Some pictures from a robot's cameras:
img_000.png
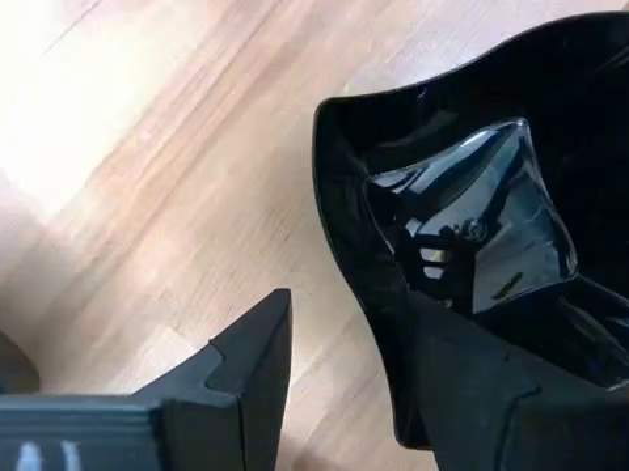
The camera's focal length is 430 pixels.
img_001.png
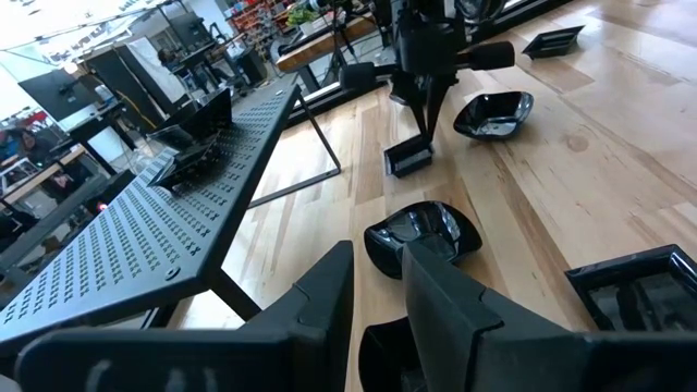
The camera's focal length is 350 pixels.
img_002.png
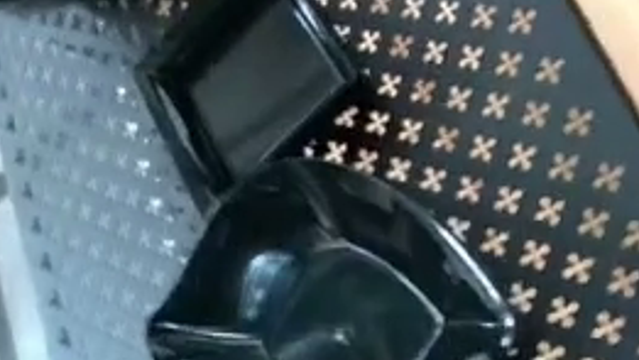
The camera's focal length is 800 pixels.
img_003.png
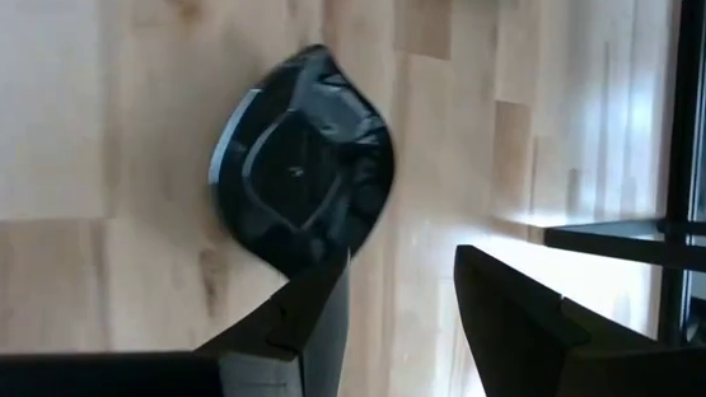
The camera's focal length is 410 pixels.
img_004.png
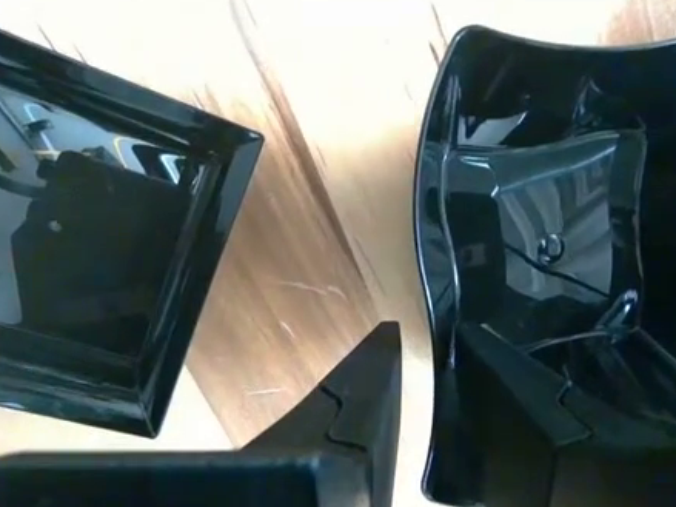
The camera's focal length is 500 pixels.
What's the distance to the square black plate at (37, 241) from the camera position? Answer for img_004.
about 98 mm

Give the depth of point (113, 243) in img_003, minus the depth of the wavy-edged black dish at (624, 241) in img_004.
61 mm

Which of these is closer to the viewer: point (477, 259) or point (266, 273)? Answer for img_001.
point (477, 259)

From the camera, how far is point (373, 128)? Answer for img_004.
about 106 mm

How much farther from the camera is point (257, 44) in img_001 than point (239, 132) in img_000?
3954 mm

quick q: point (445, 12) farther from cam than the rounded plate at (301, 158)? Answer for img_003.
yes

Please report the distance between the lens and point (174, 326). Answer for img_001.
about 411 mm

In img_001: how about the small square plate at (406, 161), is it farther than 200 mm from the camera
yes

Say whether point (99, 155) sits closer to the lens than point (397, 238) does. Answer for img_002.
no

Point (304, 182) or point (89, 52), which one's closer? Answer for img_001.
point (304, 182)

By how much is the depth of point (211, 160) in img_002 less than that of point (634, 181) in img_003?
132 mm

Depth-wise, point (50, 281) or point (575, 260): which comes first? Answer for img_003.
point (50, 281)

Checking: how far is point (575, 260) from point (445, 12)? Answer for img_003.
about 230 mm

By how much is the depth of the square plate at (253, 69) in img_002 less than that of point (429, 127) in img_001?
176 mm

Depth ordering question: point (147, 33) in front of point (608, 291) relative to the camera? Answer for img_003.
yes

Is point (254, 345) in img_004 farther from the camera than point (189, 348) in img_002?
no

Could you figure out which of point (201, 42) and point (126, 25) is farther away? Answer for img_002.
point (126, 25)

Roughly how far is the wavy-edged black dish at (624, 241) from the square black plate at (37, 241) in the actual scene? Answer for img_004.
about 122 mm

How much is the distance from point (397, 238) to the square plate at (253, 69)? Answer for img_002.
about 80 mm

